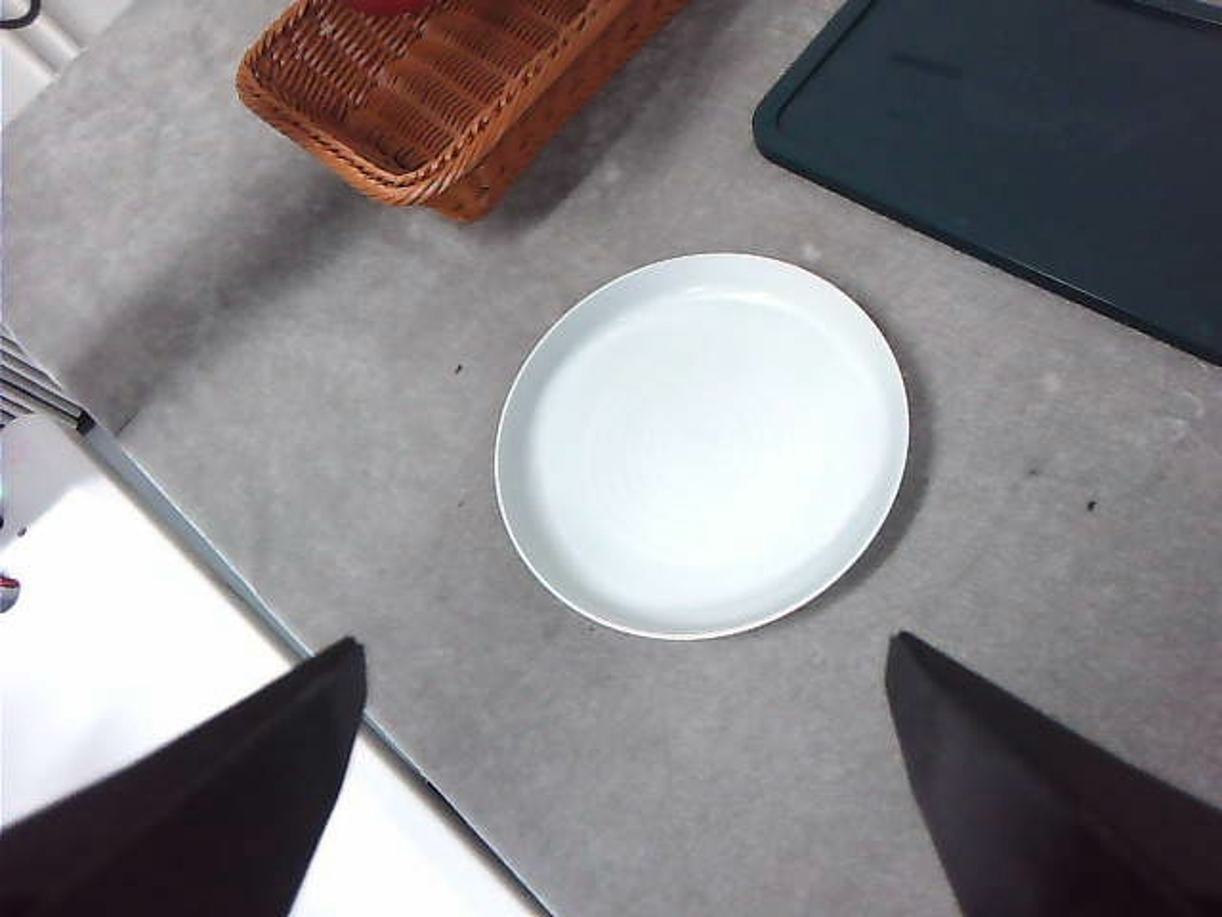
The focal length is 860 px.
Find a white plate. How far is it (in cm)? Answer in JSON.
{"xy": [701, 438], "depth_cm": 39.3}
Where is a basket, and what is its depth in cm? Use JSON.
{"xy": [430, 106], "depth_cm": 52.9}
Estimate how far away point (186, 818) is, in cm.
8.1
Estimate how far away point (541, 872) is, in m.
0.345
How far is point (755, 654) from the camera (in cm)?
35.3
